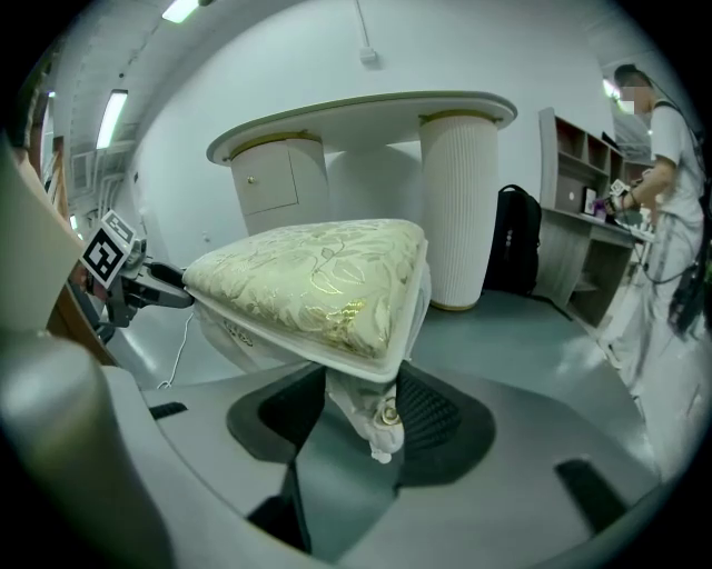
Question: Depth to point (x=219, y=205), please. In centimetres, please.
Answer: The camera is 105.8 cm from point (x=219, y=205).

